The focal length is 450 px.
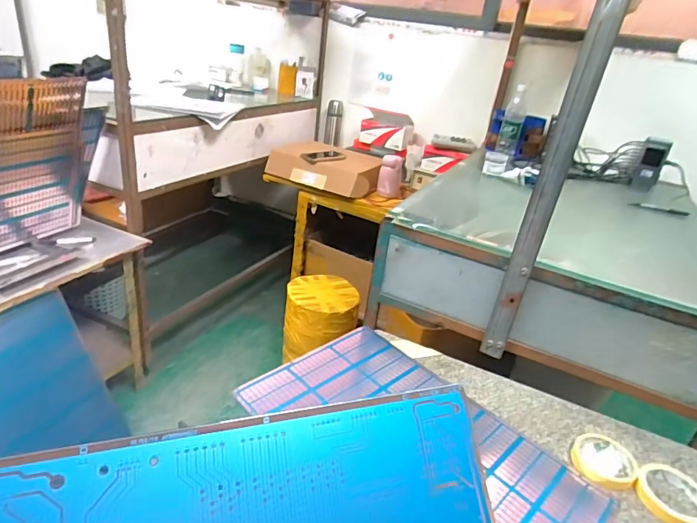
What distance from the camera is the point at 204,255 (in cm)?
215.7

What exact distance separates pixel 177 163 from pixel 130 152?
16.8 cm

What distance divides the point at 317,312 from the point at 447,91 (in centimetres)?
90.7

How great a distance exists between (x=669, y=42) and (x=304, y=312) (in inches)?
50.65

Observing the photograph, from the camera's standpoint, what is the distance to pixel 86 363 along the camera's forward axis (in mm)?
1059

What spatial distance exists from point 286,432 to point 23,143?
3.179ft

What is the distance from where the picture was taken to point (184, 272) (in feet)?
6.871

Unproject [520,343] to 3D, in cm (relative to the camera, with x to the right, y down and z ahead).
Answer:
(31.7, 15.1, 83.3)

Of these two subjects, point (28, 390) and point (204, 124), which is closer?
point (28, 390)

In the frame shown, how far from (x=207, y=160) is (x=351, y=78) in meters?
0.682

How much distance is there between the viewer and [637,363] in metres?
0.765

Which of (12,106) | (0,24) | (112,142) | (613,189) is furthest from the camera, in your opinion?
(0,24)

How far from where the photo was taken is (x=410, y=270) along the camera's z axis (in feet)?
2.873

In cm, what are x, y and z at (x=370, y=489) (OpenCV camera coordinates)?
(1.4, 14.7, 29.1)

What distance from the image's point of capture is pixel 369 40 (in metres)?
1.640

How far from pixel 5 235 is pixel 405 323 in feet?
3.287

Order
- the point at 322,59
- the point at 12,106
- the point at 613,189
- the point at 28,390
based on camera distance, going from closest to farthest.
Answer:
the point at 12,106 → the point at 28,390 → the point at 613,189 → the point at 322,59

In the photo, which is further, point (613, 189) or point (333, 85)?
point (333, 85)

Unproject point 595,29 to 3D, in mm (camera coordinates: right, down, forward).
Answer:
(323, -302, 590)

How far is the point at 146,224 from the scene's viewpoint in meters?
1.885

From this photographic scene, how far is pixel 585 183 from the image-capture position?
4.231 feet

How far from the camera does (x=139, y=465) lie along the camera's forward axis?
0.252 meters

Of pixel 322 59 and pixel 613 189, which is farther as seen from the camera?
pixel 322 59
